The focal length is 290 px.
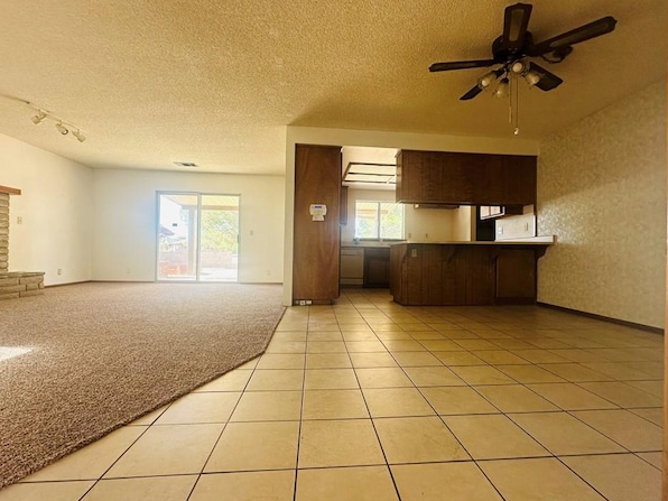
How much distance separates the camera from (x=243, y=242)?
7120mm

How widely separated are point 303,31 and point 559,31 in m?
2.02

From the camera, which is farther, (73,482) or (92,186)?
(92,186)

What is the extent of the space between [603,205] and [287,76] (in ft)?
12.8

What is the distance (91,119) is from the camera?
421 centimetres

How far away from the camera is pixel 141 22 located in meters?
2.33

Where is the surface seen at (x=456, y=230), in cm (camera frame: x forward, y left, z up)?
(689, -295, 48)

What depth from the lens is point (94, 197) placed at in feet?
22.6

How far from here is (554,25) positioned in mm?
2156

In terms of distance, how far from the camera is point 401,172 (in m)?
4.37

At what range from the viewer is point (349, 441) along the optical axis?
3.87 ft

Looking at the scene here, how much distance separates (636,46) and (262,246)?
6.60 metres

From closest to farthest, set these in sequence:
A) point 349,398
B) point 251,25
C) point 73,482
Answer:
1. point 73,482
2. point 349,398
3. point 251,25

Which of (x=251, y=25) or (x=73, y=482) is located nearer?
(x=73, y=482)

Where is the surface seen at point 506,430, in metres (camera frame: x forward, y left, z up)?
(1.24, -0.74, -0.78)

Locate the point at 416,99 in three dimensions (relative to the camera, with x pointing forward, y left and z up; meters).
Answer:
(3.31, -0.95, 1.72)

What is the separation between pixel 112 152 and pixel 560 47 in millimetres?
6886

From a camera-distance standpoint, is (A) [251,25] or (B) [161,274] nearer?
(A) [251,25]

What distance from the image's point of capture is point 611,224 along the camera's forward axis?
10.8 feet

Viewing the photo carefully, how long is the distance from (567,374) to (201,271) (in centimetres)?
692

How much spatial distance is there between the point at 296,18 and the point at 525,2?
1610 millimetres

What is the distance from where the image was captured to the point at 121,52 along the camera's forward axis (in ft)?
8.86

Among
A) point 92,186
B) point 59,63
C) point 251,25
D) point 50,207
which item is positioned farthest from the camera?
point 92,186
